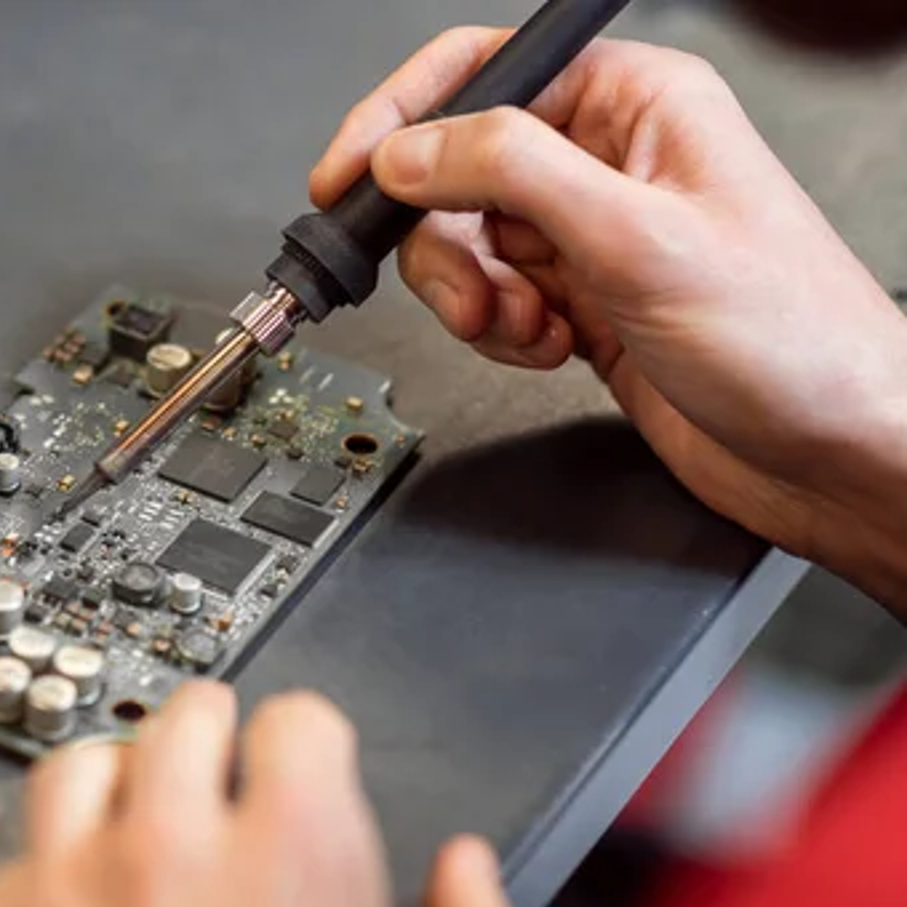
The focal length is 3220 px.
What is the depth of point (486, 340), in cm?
72.2
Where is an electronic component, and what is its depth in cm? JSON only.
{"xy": [121, 545], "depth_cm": 66.5}
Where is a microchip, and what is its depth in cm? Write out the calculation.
Location: (214, 556)
Edges: (166, 550), (265, 558)
Apparent span = √((265 − 166)² + (558 − 550)²) = 99 px
Physical span ≈ 2.0 cm
Distance = focal length × physical span / apparent span = 3220 × 2.0 / 99 = 65.1 cm
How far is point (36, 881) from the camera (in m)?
0.571
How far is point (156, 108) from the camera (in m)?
0.806
